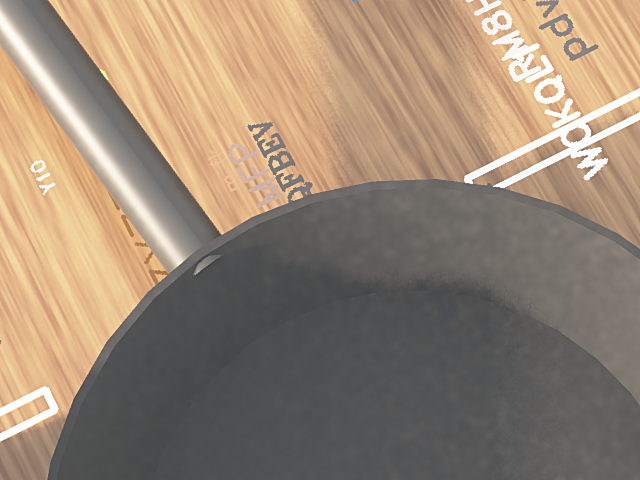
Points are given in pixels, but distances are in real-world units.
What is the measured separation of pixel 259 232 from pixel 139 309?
0.047 metres

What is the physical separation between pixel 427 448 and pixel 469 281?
59mm

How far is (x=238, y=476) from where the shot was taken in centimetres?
56.4

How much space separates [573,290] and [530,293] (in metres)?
0.016

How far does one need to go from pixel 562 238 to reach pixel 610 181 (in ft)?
0.181

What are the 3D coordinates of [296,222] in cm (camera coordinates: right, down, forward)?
(-0.8, -0.6, 55.2)

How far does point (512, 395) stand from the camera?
57.3cm

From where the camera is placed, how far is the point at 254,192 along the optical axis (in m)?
0.597

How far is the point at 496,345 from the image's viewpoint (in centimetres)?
57.8

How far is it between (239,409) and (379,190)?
9.0 centimetres

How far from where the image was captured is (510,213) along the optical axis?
21.79 inches

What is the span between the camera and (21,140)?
1.977ft

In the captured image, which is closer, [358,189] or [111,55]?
[358,189]

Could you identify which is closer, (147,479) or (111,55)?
(147,479)

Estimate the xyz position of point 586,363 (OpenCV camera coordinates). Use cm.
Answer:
(9.2, 4.2, 57.6)

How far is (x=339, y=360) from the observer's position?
0.576 metres

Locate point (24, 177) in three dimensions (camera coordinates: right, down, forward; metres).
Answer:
(-0.106, -0.022, 0.599)

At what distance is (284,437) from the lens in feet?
1.864

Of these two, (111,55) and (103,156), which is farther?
(111,55)

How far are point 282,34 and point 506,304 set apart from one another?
0.130 metres

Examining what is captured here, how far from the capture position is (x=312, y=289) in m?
0.574
